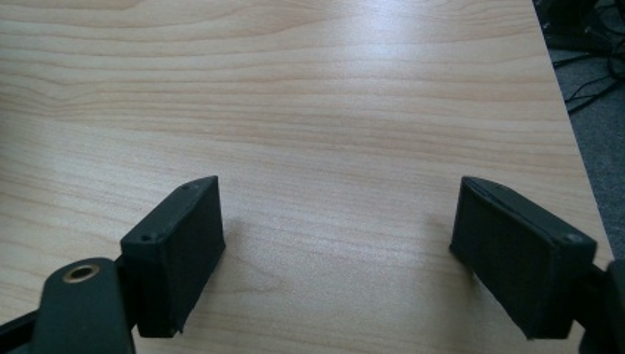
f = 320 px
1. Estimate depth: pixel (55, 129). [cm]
12.6 centimeters.
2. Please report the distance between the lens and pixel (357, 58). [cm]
14.5 centimeters.
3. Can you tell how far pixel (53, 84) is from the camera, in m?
0.138 meters.
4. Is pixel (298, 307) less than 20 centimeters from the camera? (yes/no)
Yes.
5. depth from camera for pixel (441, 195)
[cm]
11.2 centimeters.
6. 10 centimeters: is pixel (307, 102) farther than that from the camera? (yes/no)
Yes.
